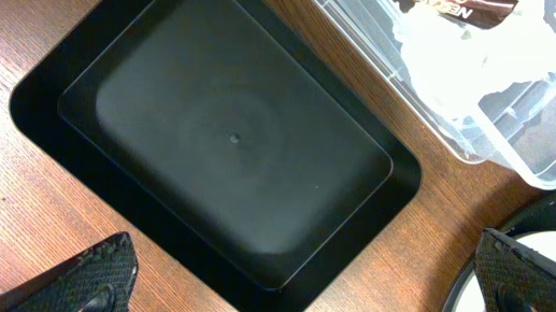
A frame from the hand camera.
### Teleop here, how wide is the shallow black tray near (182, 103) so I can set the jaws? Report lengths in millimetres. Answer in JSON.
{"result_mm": 194}

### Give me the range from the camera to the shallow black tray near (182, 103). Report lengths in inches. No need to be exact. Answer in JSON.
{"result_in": 11}

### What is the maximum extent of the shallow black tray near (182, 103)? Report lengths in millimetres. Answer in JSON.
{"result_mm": 276}

